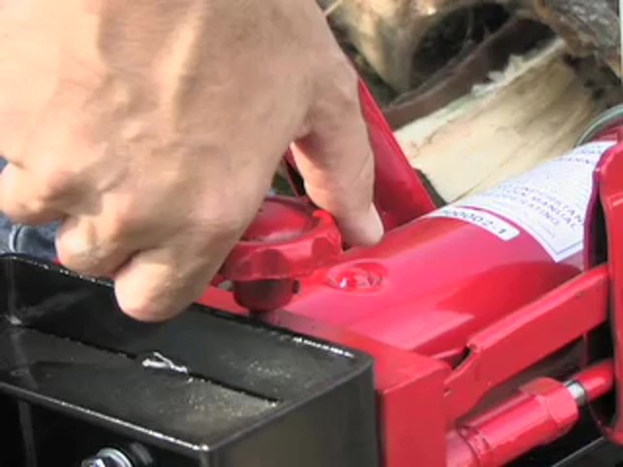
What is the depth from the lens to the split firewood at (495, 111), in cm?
130.0
